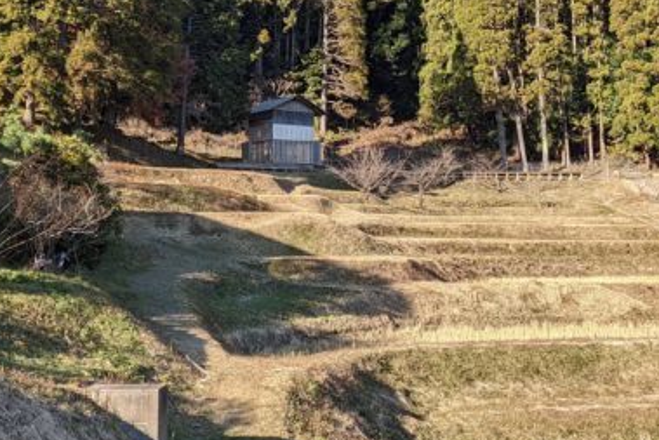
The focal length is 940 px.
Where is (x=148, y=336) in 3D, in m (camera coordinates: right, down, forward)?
(-3.28, 2.08, 17.67)

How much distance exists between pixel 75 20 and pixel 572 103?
80.4 feet

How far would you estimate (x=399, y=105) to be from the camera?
188ft

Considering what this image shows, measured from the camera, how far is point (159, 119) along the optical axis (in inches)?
1799

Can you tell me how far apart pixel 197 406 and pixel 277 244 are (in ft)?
42.2

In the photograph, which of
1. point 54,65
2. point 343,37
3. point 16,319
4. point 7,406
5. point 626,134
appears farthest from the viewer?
point 343,37

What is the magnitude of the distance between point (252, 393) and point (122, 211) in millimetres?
12569

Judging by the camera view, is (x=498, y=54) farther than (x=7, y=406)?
Yes

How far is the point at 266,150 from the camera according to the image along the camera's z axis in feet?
140

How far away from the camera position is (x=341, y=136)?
53.2 m

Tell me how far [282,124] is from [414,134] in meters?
12.8

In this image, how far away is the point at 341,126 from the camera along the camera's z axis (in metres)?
55.2

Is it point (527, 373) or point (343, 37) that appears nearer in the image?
point (527, 373)

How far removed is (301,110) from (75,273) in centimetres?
2361

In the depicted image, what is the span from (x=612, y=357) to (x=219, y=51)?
33.1 metres

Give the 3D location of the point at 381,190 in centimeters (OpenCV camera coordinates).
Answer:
(220, -128, 3955)

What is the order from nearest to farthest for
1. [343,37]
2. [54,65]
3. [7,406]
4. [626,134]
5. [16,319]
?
[7,406], [16,319], [54,65], [626,134], [343,37]

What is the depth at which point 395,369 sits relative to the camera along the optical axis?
785 inches

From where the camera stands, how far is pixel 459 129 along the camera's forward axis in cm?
5158

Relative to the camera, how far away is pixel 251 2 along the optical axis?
52.4 metres

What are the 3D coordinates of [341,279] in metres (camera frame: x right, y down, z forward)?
(0.35, 1.54, 25.64)

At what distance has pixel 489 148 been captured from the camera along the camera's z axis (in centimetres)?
4971
